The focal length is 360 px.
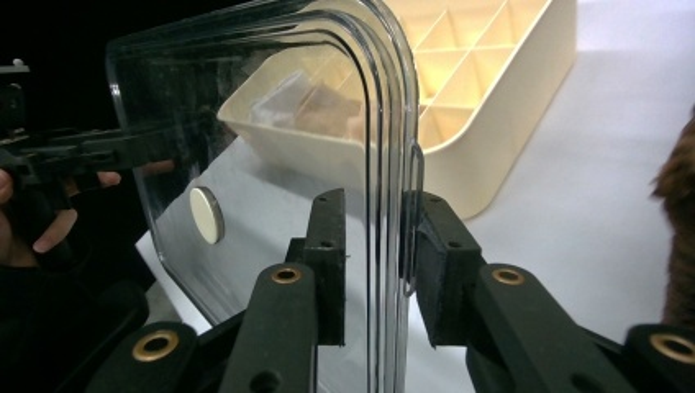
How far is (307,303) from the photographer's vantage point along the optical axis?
62 millimetres

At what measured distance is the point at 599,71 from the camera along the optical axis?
25.9 cm

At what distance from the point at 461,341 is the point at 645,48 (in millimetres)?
288

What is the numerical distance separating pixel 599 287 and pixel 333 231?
0.161 m

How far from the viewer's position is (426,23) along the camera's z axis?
35.4cm

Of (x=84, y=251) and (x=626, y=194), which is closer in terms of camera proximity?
(x=626, y=194)

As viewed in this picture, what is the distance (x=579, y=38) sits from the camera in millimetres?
291

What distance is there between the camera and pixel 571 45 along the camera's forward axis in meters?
0.257

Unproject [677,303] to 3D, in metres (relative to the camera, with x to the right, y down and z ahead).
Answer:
(0.108, 0.035, 0.116)

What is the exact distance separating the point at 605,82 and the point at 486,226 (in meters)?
0.140

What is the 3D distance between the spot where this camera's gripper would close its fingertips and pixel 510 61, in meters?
0.142

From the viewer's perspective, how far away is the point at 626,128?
0.721 feet

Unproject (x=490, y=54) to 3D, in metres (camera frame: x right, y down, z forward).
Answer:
(0.107, -0.105, 0.262)

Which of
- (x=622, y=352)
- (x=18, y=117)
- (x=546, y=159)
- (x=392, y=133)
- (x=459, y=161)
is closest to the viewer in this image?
(x=622, y=352)

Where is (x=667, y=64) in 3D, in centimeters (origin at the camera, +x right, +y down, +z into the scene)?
(21.2, -8.7, 23.4)

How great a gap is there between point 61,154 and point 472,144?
0.911ft

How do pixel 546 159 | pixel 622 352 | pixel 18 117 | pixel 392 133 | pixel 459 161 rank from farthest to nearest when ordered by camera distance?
pixel 18 117
pixel 546 159
pixel 459 161
pixel 392 133
pixel 622 352

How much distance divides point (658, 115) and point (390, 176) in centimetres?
22.7

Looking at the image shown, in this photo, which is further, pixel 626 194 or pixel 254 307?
pixel 626 194

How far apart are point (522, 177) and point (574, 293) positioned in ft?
0.276

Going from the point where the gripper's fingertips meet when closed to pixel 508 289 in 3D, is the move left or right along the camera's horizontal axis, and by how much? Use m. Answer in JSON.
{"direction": "right", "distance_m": 0.022}

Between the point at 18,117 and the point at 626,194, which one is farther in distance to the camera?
the point at 18,117

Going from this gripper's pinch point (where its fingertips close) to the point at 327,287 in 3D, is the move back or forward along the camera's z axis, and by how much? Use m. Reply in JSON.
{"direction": "back", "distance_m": 0.035}

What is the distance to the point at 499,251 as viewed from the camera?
211 millimetres

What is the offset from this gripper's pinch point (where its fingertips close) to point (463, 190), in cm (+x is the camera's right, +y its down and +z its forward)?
(6.0, -1.0, 9.8)

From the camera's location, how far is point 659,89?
0.225 meters

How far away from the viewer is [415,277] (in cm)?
9.3
